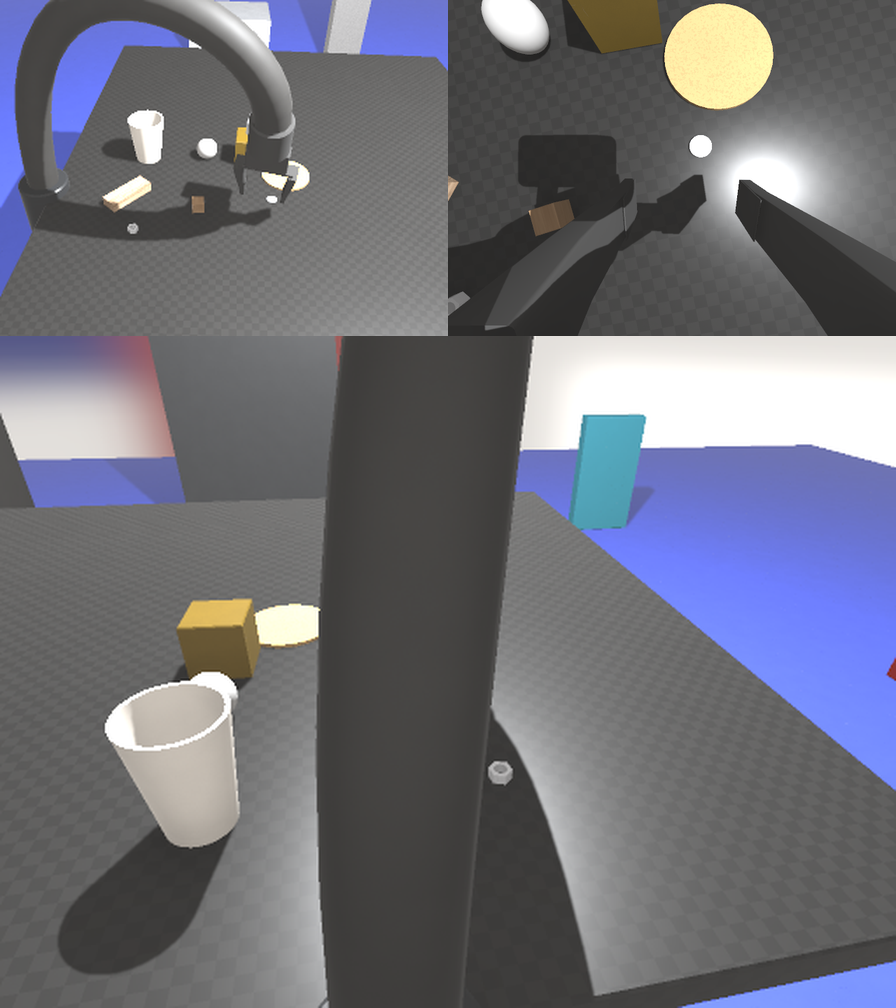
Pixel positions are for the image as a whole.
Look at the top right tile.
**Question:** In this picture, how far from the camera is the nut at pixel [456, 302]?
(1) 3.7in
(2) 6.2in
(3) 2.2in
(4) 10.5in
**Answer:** 2

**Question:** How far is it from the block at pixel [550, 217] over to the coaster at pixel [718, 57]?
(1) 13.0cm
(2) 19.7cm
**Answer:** 2

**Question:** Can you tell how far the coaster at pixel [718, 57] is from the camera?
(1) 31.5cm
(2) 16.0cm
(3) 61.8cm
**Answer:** 2

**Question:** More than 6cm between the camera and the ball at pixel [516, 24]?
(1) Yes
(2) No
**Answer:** 1

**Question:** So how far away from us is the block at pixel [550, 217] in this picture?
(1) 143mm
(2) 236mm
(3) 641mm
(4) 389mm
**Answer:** 1

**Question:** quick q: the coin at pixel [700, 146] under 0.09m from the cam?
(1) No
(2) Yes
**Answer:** 1

